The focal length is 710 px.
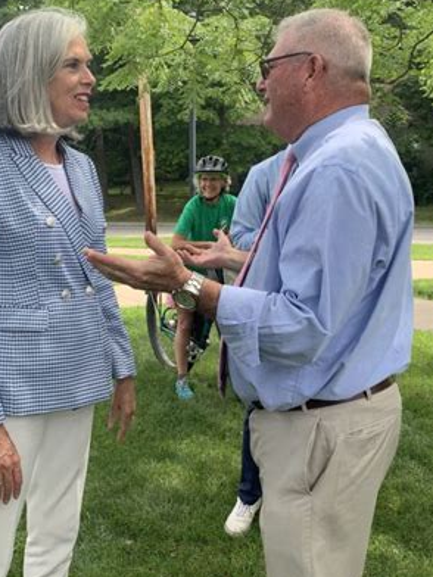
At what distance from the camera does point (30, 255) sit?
2051 mm

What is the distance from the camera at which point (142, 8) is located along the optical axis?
218 inches

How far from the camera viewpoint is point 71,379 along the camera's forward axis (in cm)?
216

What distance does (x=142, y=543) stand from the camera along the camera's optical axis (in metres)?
3.54

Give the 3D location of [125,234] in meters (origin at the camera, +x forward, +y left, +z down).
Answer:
(23.47, 3.00, -1.78)

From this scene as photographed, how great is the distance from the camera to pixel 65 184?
7.38 feet

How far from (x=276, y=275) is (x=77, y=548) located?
2.29 m

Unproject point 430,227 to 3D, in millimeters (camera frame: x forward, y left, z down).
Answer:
(26190, -7920, -2259)

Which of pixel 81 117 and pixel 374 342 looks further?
pixel 81 117

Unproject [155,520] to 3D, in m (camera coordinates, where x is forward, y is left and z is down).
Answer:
(3.76, 0.32, 1.23)

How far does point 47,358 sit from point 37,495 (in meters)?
0.51

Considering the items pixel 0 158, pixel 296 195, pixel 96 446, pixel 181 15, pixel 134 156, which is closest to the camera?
pixel 296 195

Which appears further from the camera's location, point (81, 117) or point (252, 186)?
point (252, 186)

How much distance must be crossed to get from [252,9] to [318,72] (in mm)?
6393

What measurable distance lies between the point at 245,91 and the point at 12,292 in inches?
205

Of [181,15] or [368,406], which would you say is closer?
[368,406]

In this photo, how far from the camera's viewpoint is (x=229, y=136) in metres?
31.6

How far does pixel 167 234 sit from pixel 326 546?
2138 centimetres

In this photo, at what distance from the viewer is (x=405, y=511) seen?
3928mm

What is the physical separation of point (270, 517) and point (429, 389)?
4.46 m

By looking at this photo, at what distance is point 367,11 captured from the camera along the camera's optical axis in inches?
239

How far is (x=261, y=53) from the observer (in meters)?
6.45

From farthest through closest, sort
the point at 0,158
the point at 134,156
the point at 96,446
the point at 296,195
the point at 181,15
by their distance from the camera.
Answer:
the point at 134,156
the point at 181,15
the point at 96,446
the point at 0,158
the point at 296,195
